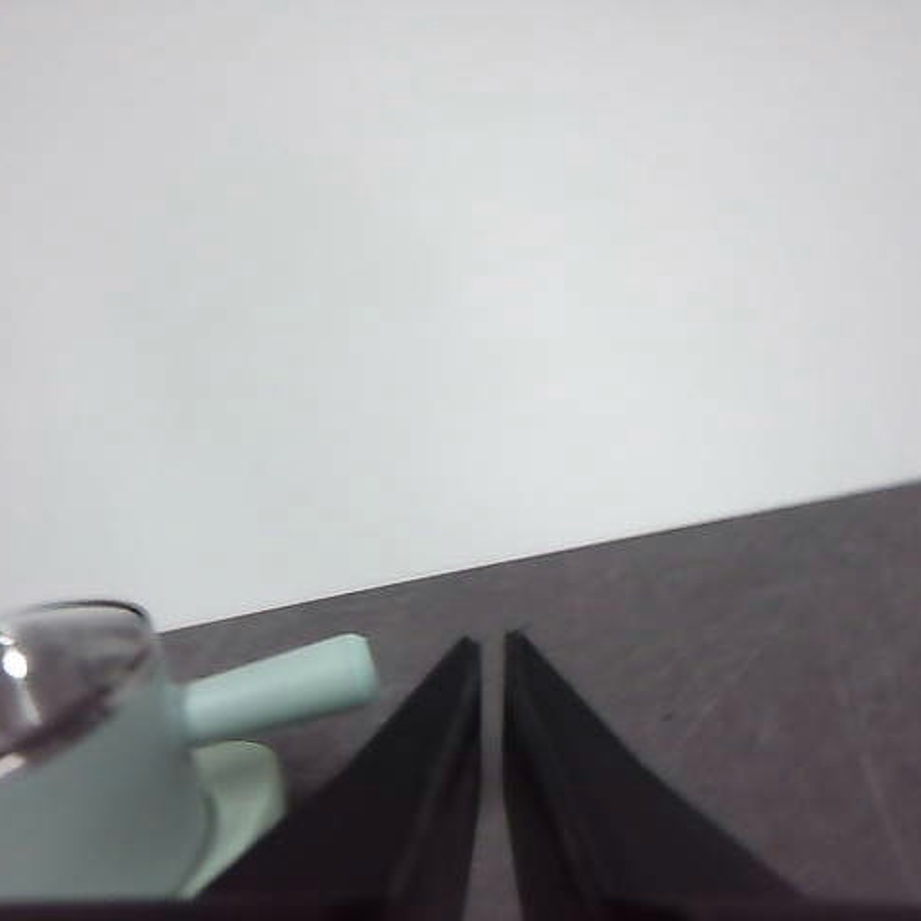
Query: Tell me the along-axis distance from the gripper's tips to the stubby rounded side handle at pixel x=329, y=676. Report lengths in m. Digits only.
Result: 0.198
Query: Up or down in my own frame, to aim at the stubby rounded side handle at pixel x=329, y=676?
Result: down
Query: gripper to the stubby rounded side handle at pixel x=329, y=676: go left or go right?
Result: left
